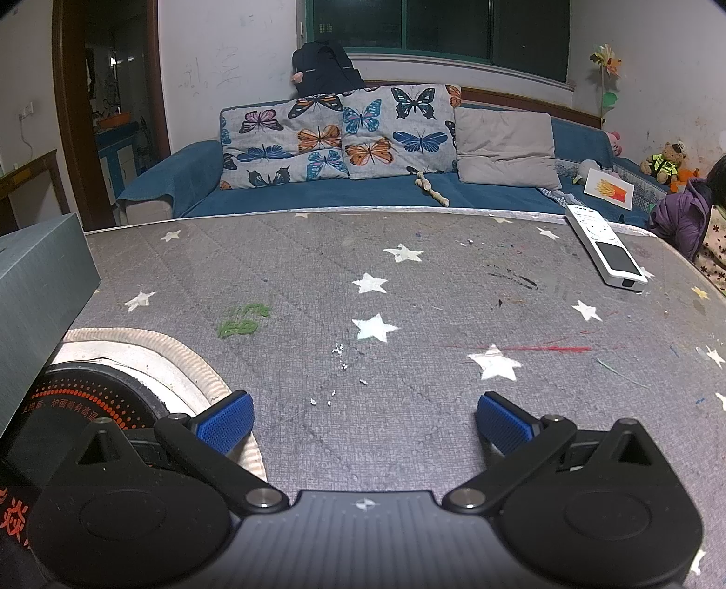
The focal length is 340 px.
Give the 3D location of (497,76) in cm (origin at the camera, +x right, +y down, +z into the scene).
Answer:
(97.5, -160.7, 204.4)

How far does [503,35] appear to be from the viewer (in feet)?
6.453

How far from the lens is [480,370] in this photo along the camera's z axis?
173 millimetres

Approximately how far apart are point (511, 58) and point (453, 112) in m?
1.300

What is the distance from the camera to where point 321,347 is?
18.9 centimetres

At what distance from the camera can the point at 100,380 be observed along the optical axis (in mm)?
165

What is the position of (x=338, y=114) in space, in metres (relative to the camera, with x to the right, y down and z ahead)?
(-0.113, -0.843, 1.465)

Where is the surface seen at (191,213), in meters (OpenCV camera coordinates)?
(-0.642, -0.310, 1.173)

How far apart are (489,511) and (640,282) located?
29.2 cm

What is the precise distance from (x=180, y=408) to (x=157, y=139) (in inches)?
82.60

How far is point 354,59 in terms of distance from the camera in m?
1.963

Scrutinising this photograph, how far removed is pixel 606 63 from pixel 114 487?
2716 millimetres

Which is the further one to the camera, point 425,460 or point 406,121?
point 406,121

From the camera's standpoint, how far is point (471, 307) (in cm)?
21.8

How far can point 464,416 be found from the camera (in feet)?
0.493

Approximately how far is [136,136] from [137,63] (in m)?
1.114

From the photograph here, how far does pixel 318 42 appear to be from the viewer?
140.8 cm

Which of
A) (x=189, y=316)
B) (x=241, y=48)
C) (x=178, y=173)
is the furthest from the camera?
(x=241, y=48)

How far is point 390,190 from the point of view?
135.3 cm

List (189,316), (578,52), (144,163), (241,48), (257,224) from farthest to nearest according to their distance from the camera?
(144,163)
(578,52)
(241,48)
(257,224)
(189,316)

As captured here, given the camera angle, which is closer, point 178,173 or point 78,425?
point 78,425

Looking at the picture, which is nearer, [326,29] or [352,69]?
[352,69]

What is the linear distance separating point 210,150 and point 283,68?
618 millimetres
